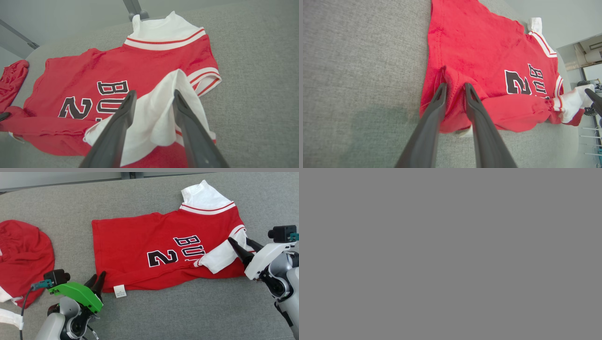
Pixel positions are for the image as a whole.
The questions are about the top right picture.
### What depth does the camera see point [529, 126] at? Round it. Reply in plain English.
20 centimetres.

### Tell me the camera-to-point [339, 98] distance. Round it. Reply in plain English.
Point [339, 98] sits about 9 centimetres away.

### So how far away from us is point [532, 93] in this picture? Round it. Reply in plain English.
Depth: 24 centimetres.

